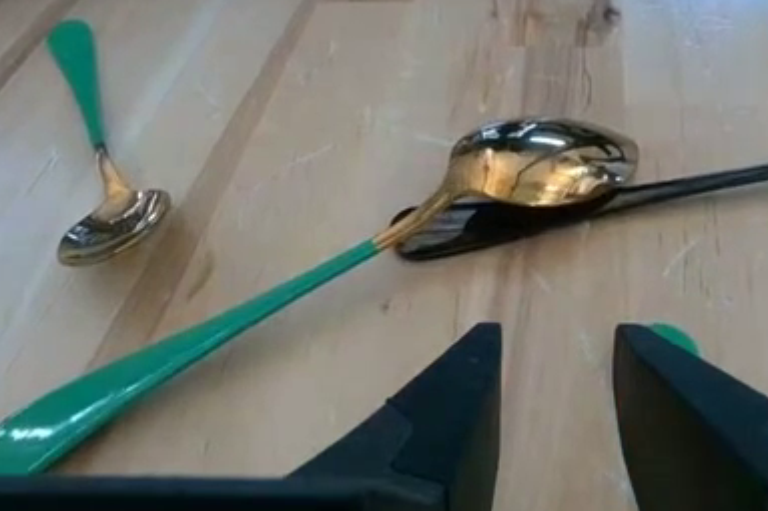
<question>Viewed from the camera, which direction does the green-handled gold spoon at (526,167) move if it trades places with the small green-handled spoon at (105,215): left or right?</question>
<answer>Left</answer>
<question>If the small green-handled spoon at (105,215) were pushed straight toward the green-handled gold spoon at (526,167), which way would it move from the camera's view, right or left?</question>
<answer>Right</answer>
